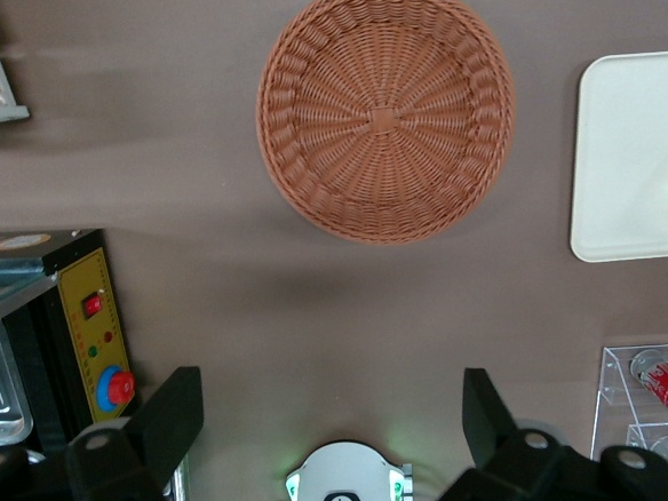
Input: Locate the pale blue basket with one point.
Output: not visible
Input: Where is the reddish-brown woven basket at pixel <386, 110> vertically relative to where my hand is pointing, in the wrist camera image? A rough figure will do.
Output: up by 14 centimetres
